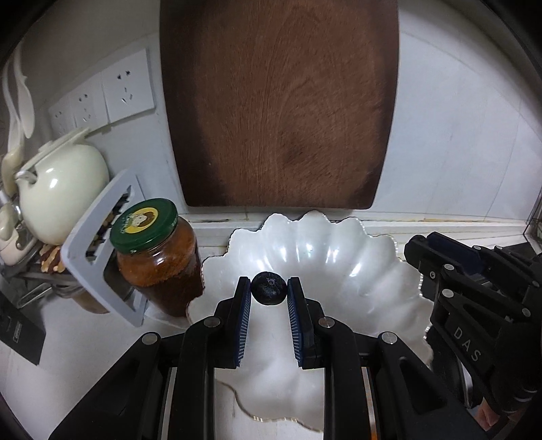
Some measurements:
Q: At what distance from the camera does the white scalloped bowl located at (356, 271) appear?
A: About 28.9 cm from the camera.
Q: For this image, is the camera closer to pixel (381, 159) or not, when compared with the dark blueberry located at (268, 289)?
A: Nope.
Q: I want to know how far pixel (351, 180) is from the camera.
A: I'd estimate 24.6 cm.
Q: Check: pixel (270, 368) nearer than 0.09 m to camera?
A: Nope.
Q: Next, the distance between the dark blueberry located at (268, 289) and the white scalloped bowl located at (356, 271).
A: Estimated: 21.8 cm.
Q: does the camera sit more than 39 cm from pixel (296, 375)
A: Nope.
